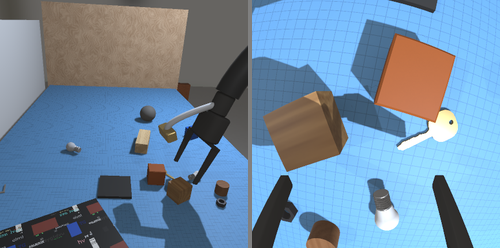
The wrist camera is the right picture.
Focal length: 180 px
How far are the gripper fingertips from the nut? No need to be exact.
~10 cm
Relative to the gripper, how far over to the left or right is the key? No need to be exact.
right 6 cm
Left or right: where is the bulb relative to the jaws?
right
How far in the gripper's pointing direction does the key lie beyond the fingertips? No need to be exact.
~5 cm
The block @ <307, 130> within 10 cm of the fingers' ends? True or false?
true
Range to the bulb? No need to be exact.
~15 cm
